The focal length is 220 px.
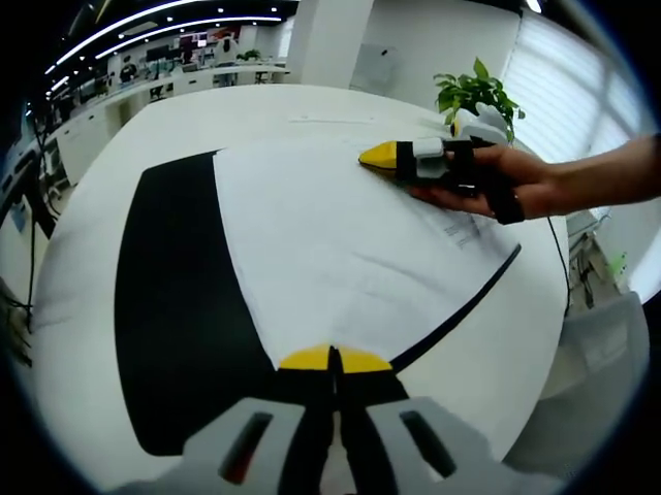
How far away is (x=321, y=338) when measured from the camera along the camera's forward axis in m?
0.124

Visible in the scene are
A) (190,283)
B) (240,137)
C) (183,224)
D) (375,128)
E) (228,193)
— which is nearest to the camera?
(190,283)

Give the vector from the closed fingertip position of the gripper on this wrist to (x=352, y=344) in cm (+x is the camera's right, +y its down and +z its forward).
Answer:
(0.9, 0.2, 0.9)

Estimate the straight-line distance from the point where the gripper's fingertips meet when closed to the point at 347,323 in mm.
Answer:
21

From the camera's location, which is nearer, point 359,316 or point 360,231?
point 359,316

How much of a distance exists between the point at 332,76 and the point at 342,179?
114.95 inches

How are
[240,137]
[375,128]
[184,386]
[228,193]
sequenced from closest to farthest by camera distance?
[184,386], [228,193], [240,137], [375,128]

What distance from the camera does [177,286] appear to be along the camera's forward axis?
0.414 ft

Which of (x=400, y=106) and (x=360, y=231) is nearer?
(x=360, y=231)

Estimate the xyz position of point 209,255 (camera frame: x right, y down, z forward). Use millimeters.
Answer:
(-96, 6, 149)

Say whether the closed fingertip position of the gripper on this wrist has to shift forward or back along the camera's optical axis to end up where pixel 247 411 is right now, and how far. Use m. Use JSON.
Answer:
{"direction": "back", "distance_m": 0.065}

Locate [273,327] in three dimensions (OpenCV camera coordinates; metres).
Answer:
(-0.037, 0.049, 0.123)

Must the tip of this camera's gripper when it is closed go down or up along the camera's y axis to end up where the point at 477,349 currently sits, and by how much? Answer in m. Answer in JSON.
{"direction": "down", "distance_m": 0.027}

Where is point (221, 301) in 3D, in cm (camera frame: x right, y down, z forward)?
(-7.4, 3.6, 12.9)

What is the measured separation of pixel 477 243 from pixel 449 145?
0.116m

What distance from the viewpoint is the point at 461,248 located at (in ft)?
0.662

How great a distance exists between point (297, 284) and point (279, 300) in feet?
0.059

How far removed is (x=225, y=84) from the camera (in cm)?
297.6

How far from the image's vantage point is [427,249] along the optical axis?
19.0cm

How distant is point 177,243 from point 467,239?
29.0 cm

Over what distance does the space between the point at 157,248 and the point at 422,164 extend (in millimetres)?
263

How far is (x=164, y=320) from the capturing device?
108mm

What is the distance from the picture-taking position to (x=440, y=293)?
15.8 centimetres

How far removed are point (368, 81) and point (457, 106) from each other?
295.6 centimetres

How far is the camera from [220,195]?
0.194m

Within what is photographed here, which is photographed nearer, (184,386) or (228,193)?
(184,386)

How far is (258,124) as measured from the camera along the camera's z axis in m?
0.343
